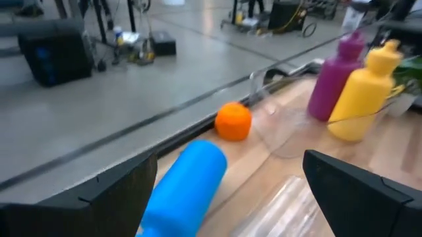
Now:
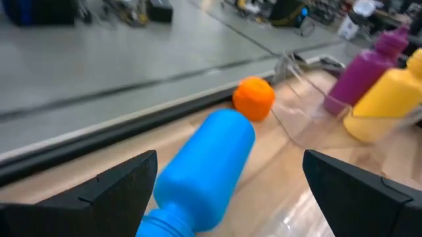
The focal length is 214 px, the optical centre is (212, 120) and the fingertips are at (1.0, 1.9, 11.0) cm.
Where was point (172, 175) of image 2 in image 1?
[151, 206]
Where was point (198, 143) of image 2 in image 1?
[174, 176]
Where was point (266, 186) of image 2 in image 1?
[245, 201]
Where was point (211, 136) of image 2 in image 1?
[183, 167]
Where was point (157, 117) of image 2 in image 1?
[155, 151]
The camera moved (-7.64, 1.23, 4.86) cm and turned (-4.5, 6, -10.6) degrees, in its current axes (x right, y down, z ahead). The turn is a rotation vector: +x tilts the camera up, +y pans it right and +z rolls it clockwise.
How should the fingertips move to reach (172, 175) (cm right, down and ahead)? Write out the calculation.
Same point in image 1: (151, 206)
Lens distortion: small
Corrected for the turn = (151, 206) rotated by (4.5, -6, 10.6) degrees = (114, 175)
Parallax in x = 114 − 172 = -58 px
Pixels from centre = 114 − 212 = -98 px
Depth = (focal length × move right − pixels from centre × move ahead) / parallax = (214 × (-7.64) − (-98) × 4.86) / (-58) = (-1634.96 − (-476.28)) / (-58) = -1158.68 / (-58) = 20.0 cm
Right of the camera = (x − centre x) × depth / focal length = (172 − 212) × 20.0 / 214 = -3.7 cm
Down from the camera = (y − centre y) × depth / focal length = (175 − 120) × 20.0 / 214 = 5.1 cm
From the fingertips = (right, down, depth) − fingertips = (-3.7, 5.1, 20.0) − (1.0, 1.9, 11.0) = (-4.7, 3.2, 9.0) cm
Between the fingers? no
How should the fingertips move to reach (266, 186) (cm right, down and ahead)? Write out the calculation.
Same point in image 1: (245, 201)
Lens distortion: small
Corrected for the turn = (245, 201) rotated by (4.5, -6, 10.6) degrees = (209, 184)
Parallax in x = 209 − 266 = -57 px
Pixels from centre = 209 − 212 = -3 px
Depth = (focal length × move right − pixels from centre × move ahead) / parallax = (214 × (-7.64) − (-3) × 4.86) / (-57) = (-1634.96 − (-14.58)) / (-57) = -1620.38 / (-57) = 28.4 cm
Right of the camera = (x − centre x) × depth / focal length = (266 − 212) × 28.4 / 214 = 7.2 cm
Down from the camera = (y − centre y) × depth / focal length = (186 − 120) × 28.4 / 214 = 8.8 cm
From the fingertips = (right, down, depth) − fingertips = (7.2, 8.8, 28.4) − (1.0, 1.9, 11.0) = (6.2, 6.9, 17.4) cm
Between the fingers? no
